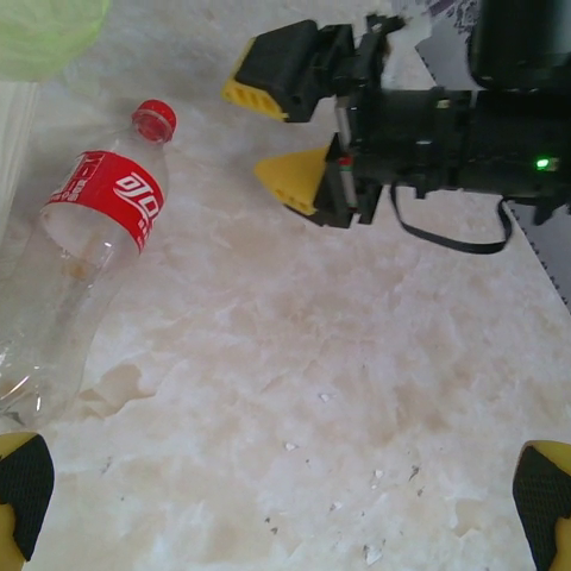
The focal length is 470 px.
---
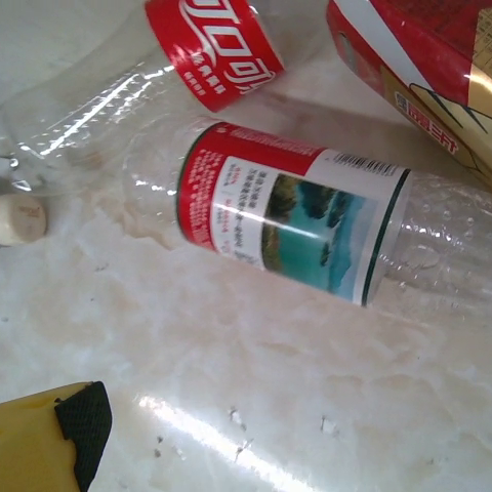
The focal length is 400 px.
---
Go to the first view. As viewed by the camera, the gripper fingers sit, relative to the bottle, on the right.
